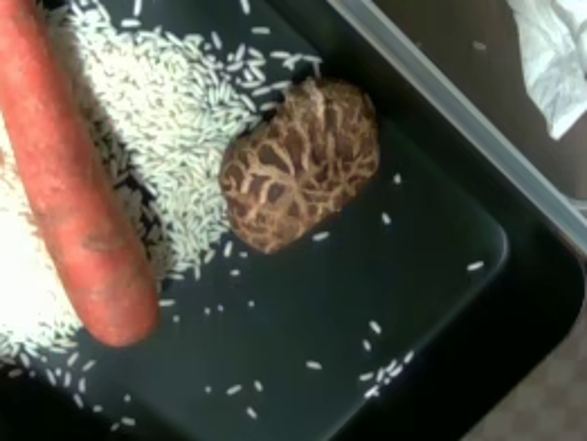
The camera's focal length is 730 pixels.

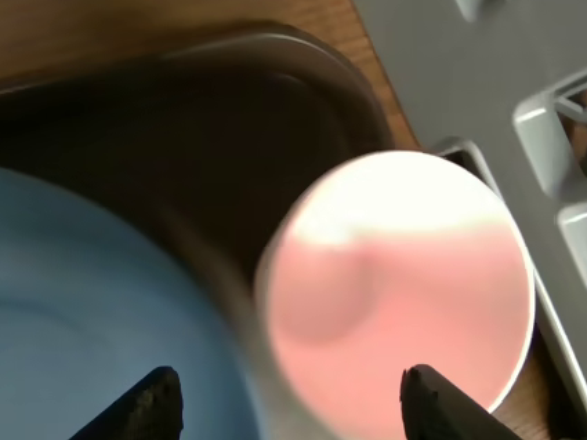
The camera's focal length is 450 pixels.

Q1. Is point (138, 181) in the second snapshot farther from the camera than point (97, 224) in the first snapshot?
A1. No

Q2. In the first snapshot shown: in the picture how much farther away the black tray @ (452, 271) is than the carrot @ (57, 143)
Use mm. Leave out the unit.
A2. 76

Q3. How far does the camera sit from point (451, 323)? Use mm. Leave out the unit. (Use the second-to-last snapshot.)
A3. 301

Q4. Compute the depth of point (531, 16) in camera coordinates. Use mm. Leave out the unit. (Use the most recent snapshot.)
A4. 140

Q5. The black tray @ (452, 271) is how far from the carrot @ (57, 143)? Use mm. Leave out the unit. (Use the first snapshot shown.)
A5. 161

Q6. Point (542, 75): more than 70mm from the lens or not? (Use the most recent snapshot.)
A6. Yes

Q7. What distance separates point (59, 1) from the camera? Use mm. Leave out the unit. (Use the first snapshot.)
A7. 224

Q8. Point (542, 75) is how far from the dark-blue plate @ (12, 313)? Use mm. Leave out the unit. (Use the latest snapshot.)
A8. 203

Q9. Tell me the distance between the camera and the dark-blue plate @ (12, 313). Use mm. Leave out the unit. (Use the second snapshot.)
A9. 165

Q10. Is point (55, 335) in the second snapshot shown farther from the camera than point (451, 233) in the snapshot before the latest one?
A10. No

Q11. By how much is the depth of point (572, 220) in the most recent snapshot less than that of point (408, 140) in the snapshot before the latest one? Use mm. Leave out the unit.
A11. 108

